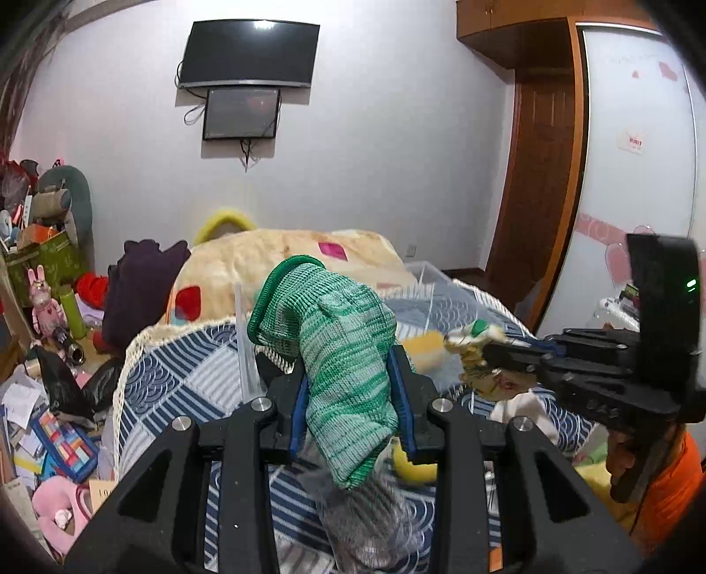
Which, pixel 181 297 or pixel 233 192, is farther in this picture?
pixel 233 192

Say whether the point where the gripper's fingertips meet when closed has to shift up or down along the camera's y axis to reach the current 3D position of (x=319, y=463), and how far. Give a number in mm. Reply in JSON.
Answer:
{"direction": "down", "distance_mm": 113}

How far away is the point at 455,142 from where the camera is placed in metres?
1.725

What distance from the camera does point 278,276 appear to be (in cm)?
13.4

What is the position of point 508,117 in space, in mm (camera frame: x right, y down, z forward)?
(1379, -1493, 1778)

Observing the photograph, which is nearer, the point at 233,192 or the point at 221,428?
the point at 221,428

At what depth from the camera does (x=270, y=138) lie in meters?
1.234

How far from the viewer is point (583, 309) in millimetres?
966

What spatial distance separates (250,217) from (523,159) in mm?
2127

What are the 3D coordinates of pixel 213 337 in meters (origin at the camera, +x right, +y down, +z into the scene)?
(-0.180, 0.066, 0.312)

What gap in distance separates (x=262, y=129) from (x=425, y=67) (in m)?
1.204

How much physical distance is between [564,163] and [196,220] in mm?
2498

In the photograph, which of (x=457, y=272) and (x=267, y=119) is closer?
(x=267, y=119)

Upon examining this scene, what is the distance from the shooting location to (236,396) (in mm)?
239

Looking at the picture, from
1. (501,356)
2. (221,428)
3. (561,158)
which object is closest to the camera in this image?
(221,428)

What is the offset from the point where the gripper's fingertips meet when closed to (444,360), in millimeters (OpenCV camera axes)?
(80, 30, 91)

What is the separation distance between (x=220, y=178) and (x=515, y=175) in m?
2.208

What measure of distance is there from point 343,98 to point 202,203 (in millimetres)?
1009

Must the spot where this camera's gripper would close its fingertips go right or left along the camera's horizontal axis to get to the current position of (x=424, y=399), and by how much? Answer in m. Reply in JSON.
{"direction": "right", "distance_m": 0.024}

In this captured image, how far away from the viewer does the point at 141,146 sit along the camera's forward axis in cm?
97.7

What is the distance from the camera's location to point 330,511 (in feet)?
0.446

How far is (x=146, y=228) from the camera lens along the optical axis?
118.4 cm

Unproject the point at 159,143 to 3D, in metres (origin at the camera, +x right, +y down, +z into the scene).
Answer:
(-1.034, -0.758, 1.019)

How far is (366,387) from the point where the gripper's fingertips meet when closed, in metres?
0.046

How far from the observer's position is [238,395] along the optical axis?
0.788ft

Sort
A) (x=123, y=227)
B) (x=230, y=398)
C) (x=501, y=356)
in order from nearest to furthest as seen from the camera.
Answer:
(x=501, y=356), (x=230, y=398), (x=123, y=227)

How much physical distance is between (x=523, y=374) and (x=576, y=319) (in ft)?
4.368
